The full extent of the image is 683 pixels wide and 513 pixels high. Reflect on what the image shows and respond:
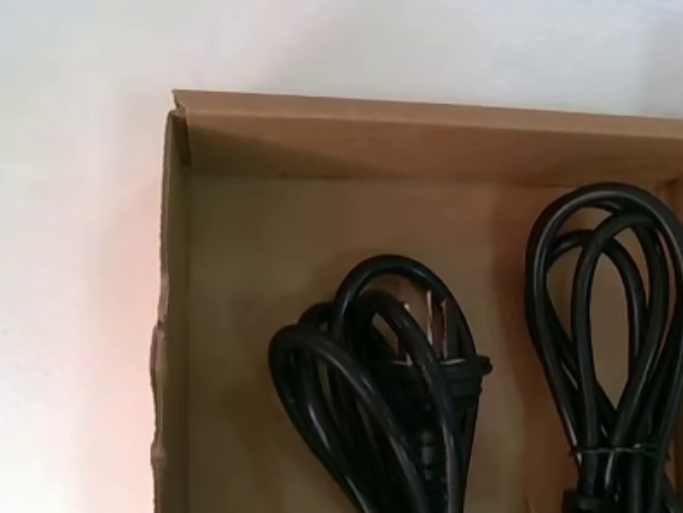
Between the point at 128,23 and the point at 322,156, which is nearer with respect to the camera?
the point at 322,156

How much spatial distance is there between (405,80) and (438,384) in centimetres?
11.4

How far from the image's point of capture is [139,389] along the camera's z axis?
219 millimetres

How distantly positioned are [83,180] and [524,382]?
0.523ft

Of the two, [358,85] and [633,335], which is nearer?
[633,335]

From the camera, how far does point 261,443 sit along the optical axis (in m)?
0.22

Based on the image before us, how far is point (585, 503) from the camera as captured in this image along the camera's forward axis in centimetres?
19.7

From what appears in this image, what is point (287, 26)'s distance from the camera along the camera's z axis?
0.24m

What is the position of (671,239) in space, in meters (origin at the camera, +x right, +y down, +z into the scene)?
(0.104, -0.006, 0.203)

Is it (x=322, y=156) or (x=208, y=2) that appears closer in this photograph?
(x=322, y=156)

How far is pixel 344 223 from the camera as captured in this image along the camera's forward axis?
0.23 m

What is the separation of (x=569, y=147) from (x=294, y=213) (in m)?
0.09

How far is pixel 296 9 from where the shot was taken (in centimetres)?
24.6

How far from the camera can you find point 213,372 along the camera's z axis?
22.0 centimetres

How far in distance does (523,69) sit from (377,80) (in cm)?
5.7

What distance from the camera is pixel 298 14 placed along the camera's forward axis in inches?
9.66

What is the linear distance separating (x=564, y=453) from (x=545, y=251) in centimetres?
7.2

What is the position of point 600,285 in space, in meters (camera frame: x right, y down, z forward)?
(0.094, 0.011, 0.237)

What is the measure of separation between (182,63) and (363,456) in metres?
0.14

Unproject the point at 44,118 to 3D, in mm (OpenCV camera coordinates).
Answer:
(-93, -43, 229)

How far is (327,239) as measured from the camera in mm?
230
